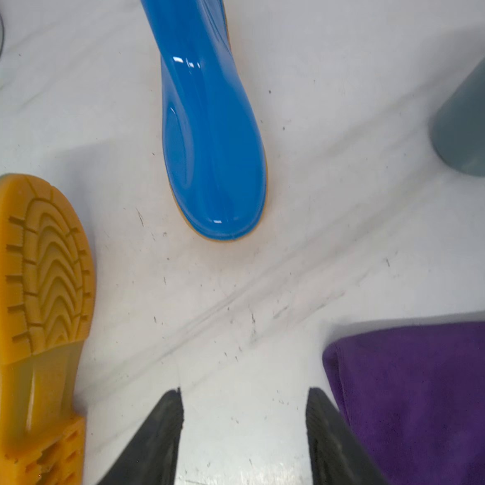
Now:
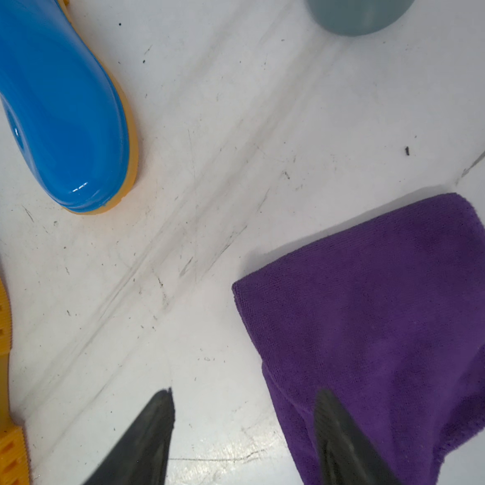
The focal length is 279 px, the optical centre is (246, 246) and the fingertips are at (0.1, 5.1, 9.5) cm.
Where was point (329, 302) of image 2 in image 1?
[415, 385]
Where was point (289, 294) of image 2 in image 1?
[382, 367]
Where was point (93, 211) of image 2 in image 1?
[219, 240]
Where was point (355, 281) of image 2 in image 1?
[438, 371]
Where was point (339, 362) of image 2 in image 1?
[422, 442]
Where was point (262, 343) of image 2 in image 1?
[355, 405]
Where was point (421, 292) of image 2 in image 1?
out of view
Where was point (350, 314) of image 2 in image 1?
[434, 402]
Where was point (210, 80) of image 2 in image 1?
[338, 163]
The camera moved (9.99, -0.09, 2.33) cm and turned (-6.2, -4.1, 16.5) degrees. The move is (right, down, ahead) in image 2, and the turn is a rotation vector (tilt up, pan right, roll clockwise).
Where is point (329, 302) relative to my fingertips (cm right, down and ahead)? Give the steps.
Match in image 1: (415, 385)
Lens distortion: small
With the camera's turn undone = (415, 385) rotated by (6.2, 4.1, -16.5) degrees = (466, 299)
Parallax in x = 466 - 329 = 137 px
Pixels from centre = 466 - 246 = 220 px
Depth = (focal length * move right - pixels from centre * move ahead) / parallax = (279 * 9.99 - 220 * 2.33) / 137 = (2787.21 - 512.6) / 137 = 2274.61 / 137 = 16.6 cm
Right of the camera ~ 5.0 cm
Down from the camera ~ 3.1 cm
Offset = (right, down, depth) - fingertips = (5.0, 3.1, 16.6) - (0.1, 5.1, 9.5) = (4.9, -2.0, 7.1) cm
Would closing now pinch that exact spot? no
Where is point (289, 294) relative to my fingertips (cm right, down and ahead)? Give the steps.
Match in image 1: (382, 367)
Lens distortion: small
With the camera's turn undone = (382, 367) rotated by (6.2, 4.1, -16.5) degrees = (428, 291)
Parallax in x = 428 - 289 = 139 px
Pixels from centre = 428 - 246 = 182 px
Depth = (focal length * move right - pixels from centre * move ahead) / parallax = (279 * 9.99 - 182 * 2.33) / 139 = (2787.21 - 424.06) / 139 = 2363.15 / 139 = 17.0 cm
Right of the camera ~ 2.6 cm
Down from the camera ~ 2.7 cm
Offset = (right, down, depth) - fingertips = (2.6, 2.7, 17.0) - (0.1, 5.1, 9.5) = (2.5, -2.4, 7.5) cm
Would closing now pinch that exact spot? no
